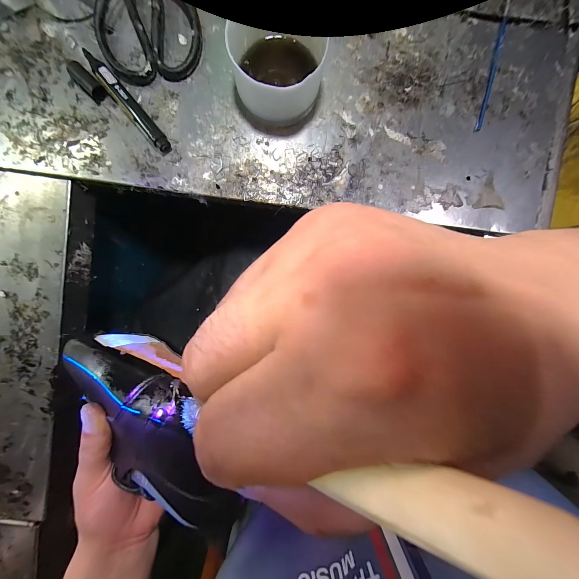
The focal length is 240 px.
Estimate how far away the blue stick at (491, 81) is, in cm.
28.3
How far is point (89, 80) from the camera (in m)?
0.252
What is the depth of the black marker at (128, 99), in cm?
26.4
